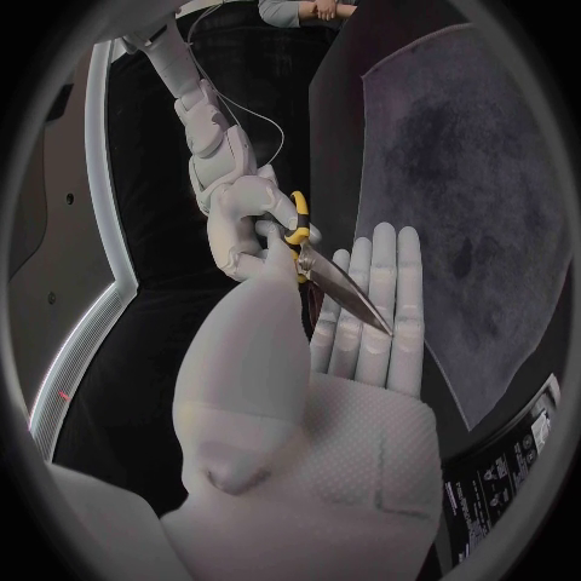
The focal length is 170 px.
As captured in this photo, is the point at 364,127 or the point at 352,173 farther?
the point at 352,173

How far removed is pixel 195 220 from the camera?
3.709ft

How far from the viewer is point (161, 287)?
121.2 cm

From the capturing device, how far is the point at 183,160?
86.3 centimetres

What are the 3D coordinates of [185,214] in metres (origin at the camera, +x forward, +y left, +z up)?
(1.087, 0.834, 0.486)

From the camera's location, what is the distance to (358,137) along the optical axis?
26.1 cm

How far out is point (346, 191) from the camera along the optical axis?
35.6cm

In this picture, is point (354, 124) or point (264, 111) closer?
point (354, 124)

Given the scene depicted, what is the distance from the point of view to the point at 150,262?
116.0 cm

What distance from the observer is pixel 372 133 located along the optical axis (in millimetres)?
214

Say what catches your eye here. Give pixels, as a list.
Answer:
- small dark packet (508,465)
- yellow-handled scissors (343,279)
- grey rectangular fabric mat (484,182)

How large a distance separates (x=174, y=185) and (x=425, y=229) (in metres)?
1.440

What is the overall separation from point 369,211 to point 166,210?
1420 mm

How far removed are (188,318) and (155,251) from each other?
2.323 feet

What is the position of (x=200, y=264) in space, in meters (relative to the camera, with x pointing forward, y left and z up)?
(1.287, 0.787, 0.187)

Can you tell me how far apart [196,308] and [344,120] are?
3.693 feet

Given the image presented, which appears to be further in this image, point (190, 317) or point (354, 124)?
point (190, 317)

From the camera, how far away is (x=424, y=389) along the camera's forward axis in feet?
0.517
